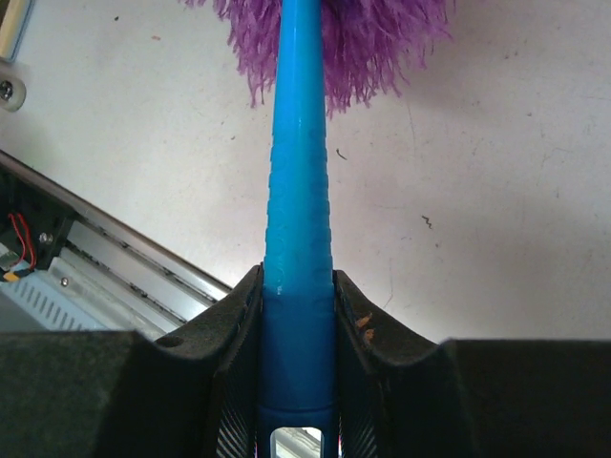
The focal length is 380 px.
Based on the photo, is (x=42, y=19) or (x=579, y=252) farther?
(x=42, y=19)

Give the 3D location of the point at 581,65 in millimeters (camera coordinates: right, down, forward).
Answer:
(180, -109, 244)

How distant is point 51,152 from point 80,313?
17.9 cm

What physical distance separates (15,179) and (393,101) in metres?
0.392

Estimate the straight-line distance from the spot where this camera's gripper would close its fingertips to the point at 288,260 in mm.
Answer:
43

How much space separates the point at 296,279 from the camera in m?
0.106

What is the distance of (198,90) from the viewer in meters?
0.345

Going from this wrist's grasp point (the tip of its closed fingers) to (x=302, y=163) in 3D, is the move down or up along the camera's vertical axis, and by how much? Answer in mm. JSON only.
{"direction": "up", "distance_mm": 39}

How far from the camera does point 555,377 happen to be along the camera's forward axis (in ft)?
0.106

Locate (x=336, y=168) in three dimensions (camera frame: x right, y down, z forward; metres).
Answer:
(0.025, -0.050, 0.293)

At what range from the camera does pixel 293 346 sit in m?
0.100

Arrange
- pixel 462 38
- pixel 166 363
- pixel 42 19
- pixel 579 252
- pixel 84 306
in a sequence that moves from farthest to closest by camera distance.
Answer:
pixel 42 19 → pixel 84 306 → pixel 462 38 → pixel 579 252 → pixel 166 363

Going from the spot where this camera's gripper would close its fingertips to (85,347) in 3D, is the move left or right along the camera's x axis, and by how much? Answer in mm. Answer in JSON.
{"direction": "left", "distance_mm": 18}

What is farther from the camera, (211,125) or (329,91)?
(211,125)

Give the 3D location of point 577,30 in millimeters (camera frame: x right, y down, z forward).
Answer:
(179, -134, 247)

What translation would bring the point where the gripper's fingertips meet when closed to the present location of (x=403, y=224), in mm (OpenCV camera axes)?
(73, -23, 122)

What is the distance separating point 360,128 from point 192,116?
0.158 metres

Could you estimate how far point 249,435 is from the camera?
9.1 cm

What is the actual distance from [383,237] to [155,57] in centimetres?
28.4

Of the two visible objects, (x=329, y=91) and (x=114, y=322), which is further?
(x=114, y=322)

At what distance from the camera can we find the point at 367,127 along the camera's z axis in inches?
11.34

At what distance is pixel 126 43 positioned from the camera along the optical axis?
15.04 inches

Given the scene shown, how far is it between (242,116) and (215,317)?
0.265 metres

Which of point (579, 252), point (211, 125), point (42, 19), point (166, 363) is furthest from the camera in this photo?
point (42, 19)

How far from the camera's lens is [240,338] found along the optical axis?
8.0cm

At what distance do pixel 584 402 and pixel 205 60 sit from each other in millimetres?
377

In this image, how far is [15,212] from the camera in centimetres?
39.2
